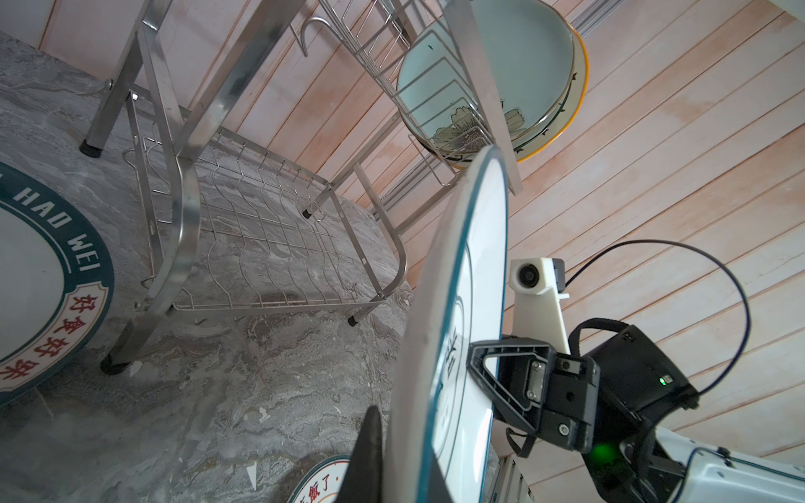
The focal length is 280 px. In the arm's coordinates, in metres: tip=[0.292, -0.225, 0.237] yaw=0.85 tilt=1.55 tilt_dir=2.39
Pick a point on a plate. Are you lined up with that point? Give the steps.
Plate: at (454, 397)
Spot straight below the gripper: below the image
Offset right in the image: about 0.080 m
Offset up in the image: about 0.061 m
Image right, in the arm's axes = (cos(yaw), sin(yaw)) = (cos(0.85), sin(0.85)) = (0.660, 0.751)
Image up, in the arm's axes = (-sin(yaw), cos(yaw)) = (-0.751, 0.660)
Move = offset right * image right + offset up * image up = 0.080 * (0.660, 0.751) + 0.061 * (-0.751, 0.660) = (0.007, 0.100) m
New position = tip + move = (0.292, -0.225) + (0.007, 0.100) = (0.299, -0.125) m
Distance to move = sqrt(0.007^2 + 0.100^2) = 0.100 m
Lined up (within 0.02 m)? 0.100 >= 0.02, so no
